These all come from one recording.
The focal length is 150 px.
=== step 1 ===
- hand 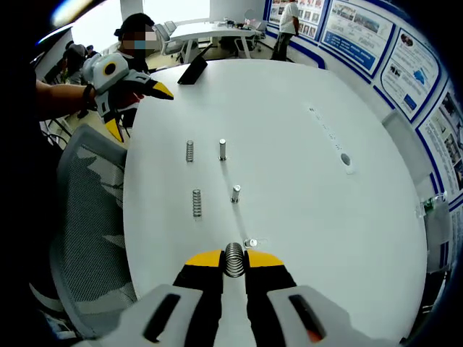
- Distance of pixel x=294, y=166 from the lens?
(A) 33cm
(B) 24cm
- (A)
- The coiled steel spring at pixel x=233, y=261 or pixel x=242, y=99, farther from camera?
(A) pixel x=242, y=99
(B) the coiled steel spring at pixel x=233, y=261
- (A)
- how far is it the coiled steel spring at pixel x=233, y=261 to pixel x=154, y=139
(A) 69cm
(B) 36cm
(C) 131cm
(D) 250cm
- (B)
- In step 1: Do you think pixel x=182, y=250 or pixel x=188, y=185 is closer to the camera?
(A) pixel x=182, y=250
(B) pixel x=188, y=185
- (A)
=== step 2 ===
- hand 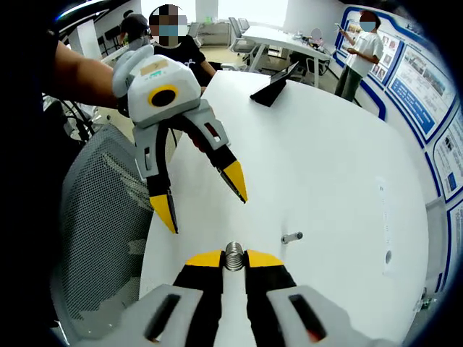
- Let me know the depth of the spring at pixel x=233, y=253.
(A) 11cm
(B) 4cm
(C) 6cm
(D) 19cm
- (A)
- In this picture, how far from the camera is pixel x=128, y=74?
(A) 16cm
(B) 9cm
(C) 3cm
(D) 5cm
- (B)
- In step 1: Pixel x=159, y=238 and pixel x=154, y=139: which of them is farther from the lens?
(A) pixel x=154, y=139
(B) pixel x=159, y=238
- (A)
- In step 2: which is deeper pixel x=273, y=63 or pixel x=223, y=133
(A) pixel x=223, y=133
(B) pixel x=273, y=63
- (B)
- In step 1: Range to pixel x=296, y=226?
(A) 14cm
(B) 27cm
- (B)
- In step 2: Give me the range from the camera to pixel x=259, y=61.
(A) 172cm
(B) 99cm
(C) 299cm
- (A)
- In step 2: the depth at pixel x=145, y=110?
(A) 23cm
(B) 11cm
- (B)
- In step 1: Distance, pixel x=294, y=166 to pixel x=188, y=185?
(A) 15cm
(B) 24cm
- (B)
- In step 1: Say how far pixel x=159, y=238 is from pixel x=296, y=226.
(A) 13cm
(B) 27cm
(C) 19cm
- (B)
